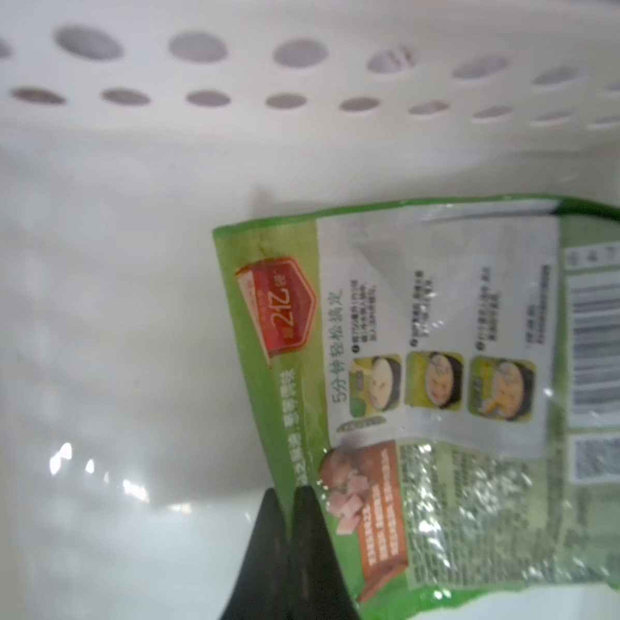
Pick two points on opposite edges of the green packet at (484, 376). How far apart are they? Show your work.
Actual size ≈ 11.1 cm
Opposite edges: (457, 198), (517, 588)
Apparent size = √((517 - 457)² + (588 - 198)²) = 395 px
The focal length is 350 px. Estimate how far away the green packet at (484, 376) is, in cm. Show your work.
Depth = focal length · actual size / apparent size = 350 · 11.1 / 395 = 9.8 cm
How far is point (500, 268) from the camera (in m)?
0.09
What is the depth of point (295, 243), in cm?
8.9
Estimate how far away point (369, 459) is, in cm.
9.8
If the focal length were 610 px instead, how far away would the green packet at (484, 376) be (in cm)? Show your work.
Depth = focal length · actual size / apparent size = 610 · 11.1 / 395 = 17.1 cm
